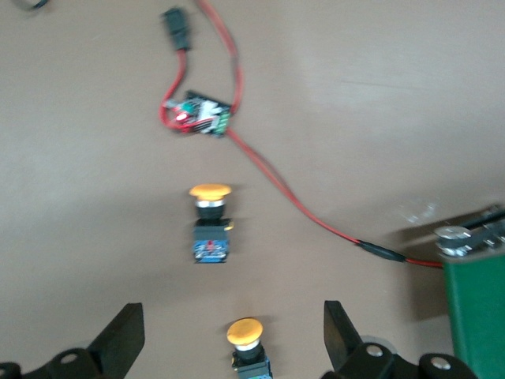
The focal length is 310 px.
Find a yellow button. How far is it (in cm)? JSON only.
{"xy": [245, 331], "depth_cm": 32.7}
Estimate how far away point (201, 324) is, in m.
0.350
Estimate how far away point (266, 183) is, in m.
0.331
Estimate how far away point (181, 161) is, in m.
0.322
